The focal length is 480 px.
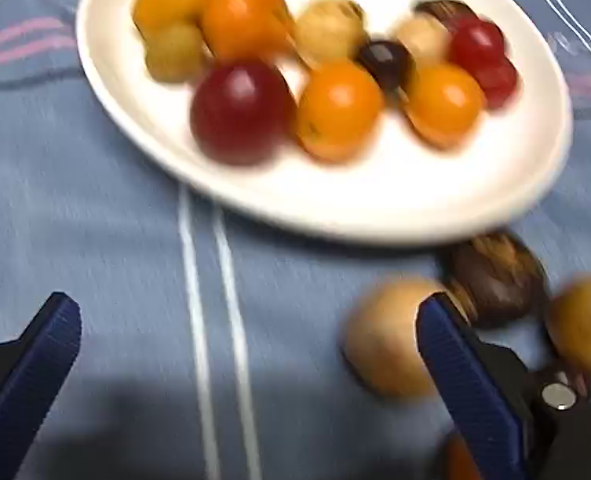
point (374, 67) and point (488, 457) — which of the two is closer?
point (488, 457)

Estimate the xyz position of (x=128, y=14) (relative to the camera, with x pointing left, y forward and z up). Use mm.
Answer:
(84, 214, 113)

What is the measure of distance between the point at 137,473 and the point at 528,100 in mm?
252

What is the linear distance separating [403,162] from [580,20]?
262 mm

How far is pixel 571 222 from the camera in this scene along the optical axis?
0.710 ft

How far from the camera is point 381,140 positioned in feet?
0.712

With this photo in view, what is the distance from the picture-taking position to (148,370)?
0.154 meters

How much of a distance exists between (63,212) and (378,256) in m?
0.126

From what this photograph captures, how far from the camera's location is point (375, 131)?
191 mm

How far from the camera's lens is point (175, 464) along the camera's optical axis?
0.141 meters

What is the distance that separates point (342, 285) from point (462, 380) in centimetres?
9.1

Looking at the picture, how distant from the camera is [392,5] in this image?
0.272 metres

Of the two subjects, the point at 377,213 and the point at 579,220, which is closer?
the point at 377,213

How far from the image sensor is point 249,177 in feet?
0.625

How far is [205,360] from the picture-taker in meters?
0.159

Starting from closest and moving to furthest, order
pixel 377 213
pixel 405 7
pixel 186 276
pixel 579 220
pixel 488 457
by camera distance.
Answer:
pixel 488 457 < pixel 186 276 < pixel 377 213 < pixel 579 220 < pixel 405 7

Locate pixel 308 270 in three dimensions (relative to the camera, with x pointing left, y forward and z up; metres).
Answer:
(-0.005, 0.183, -0.011)

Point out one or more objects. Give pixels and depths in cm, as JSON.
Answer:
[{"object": "dark brown fruit", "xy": [494, 276], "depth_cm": 17.1}, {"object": "white plate", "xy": [522, 184], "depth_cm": 18.6}, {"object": "spotted yellow fruit", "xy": [589, 322], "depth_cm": 15.6}, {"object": "tan fruit", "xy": [384, 336], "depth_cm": 15.0}]
